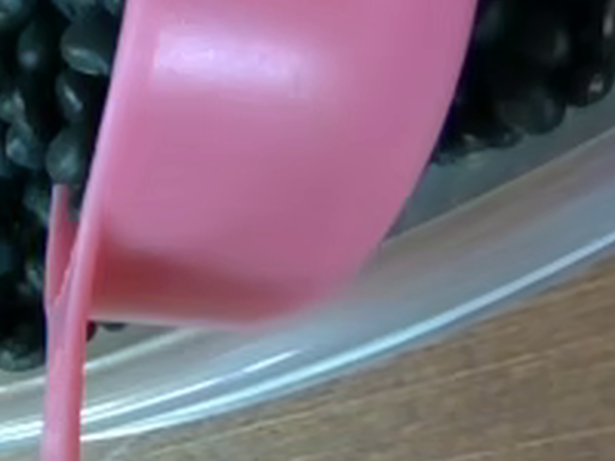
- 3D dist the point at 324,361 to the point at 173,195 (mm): 36
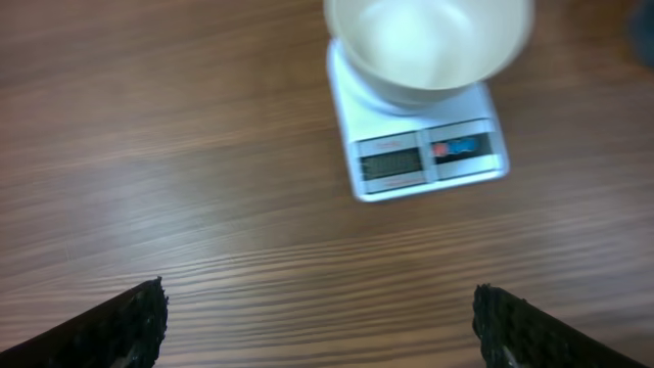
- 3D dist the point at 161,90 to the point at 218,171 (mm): 123
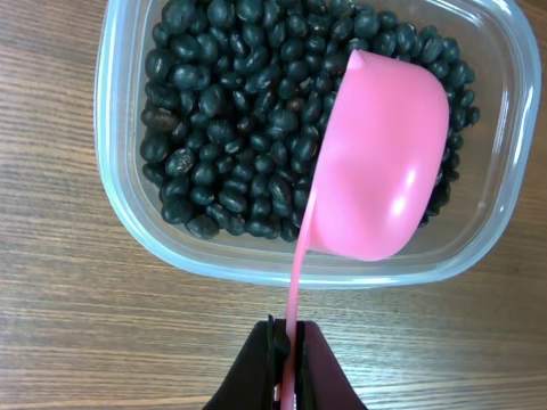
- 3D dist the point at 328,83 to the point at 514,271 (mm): 217
